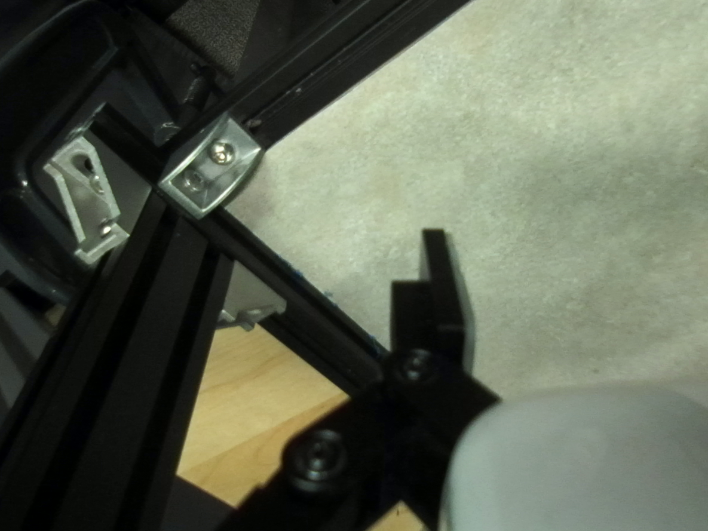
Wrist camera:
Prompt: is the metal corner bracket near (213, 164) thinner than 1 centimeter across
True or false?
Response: False

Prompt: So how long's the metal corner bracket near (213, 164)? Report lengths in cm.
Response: 3.5

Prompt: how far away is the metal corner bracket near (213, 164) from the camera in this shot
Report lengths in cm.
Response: 22.6

